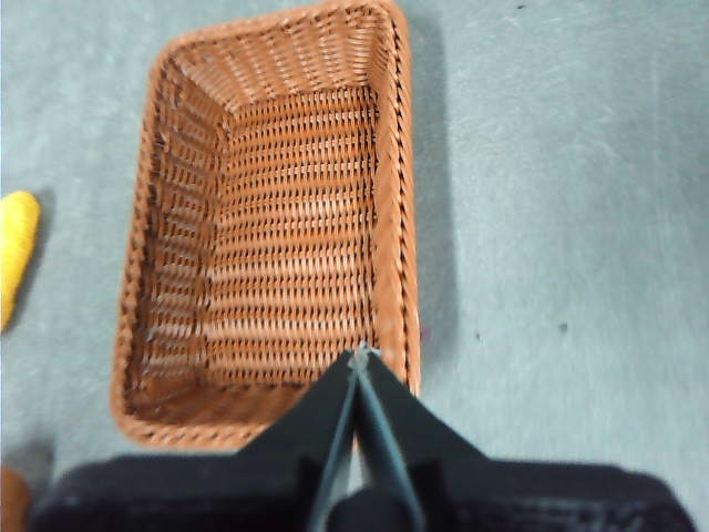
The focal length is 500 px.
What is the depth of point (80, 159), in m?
0.449
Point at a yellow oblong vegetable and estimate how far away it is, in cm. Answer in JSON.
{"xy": [18, 205], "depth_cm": 41.8}
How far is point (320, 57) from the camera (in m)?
0.368
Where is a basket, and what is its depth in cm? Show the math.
Pixel: (271, 257)
Endpoints: (129, 229), (413, 219)
Size in the image = sqrt((413 - 129)^2 + (229 - 219)^2) = 284 px
Real size ≈ 18.9 cm
Depth = focal length * real size / size in the image = 500 * 18.9 / 284 = 33.3 cm
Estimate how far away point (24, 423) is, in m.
0.393
